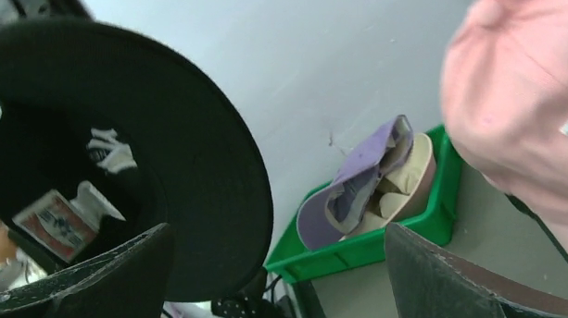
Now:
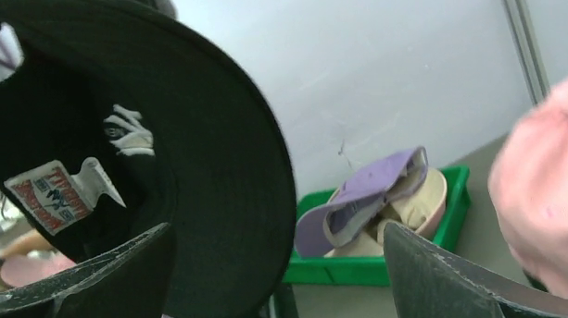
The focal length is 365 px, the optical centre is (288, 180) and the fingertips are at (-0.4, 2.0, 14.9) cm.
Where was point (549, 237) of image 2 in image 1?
[490, 141]
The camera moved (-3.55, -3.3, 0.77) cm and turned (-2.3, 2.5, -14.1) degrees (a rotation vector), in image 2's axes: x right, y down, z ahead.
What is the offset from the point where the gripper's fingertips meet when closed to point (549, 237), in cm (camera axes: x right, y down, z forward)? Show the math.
Same point in image 1: (490, 141)
Lens distortion: small
With the camera's turn undone = (490, 141) rotated by (2.3, -2.5, 14.1) degrees = (475, 175)
Shift in x = 475 - 549 = -74 px
Pixels from centre = 475 - 288 = 187 px
Depth = (focal length * move right - pixels from centre * move ahead) / shift = (365 * (-3.55) - 187 * 0.77) / (-74) = (-1295.75 - 143.99) / (-74) = -1439.74 / (-74) = 19.5 cm
Right of the camera ≈ 14.2 cm
Down from the camera ≈ 3.1 cm
From the fingertips = (right, down, depth) - fingertips = (14.2, 3.1, 19.5) - (-0.4, 2.0, 14.9) = (14.6, 1.1, 4.6) cm
Is that point where the fingertips would close? no
